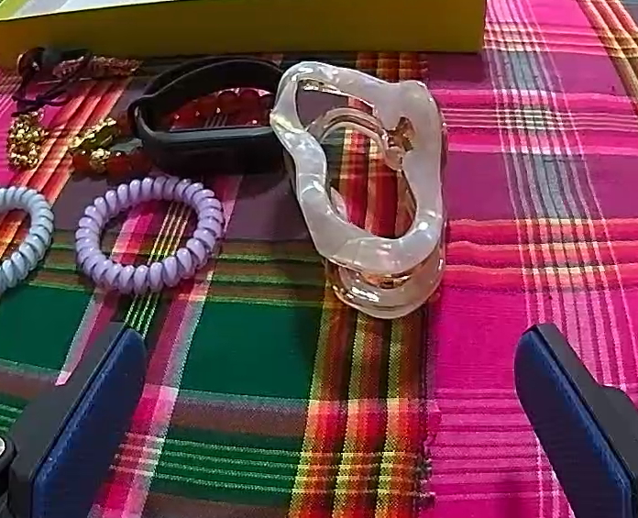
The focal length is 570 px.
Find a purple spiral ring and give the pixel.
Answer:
(148,246)

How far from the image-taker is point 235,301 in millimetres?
172

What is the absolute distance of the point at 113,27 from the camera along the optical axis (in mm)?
257

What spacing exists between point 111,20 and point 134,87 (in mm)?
38

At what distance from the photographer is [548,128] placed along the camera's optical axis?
0.212 meters

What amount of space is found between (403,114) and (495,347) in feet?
0.242

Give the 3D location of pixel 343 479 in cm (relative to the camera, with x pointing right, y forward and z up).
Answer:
(0.6, 13.3, -5.5)

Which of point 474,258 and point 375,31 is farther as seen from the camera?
point 375,31

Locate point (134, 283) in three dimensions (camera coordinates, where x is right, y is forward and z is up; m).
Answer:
(-0.058, 0.172, -0.009)

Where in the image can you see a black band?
(206, 120)

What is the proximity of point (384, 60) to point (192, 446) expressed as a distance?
191 mm

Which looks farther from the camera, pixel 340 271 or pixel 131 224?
pixel 131 224

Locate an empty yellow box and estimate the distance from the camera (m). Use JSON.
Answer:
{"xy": [238, 19], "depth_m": 0.249}

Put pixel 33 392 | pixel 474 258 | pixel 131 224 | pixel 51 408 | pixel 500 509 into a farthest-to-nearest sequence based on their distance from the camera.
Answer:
1. pixel 131 224
2. pixel 474 258
3. pixel 33 392
4. pixel 500 509
5. pixel 51 408

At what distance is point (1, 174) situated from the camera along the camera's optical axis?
0.224 meters

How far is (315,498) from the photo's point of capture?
0.428ft

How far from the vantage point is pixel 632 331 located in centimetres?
14.9

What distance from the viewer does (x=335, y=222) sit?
0.144 metres

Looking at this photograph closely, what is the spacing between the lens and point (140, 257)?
18.6 cm

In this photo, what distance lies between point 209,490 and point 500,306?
9.6 centimetres
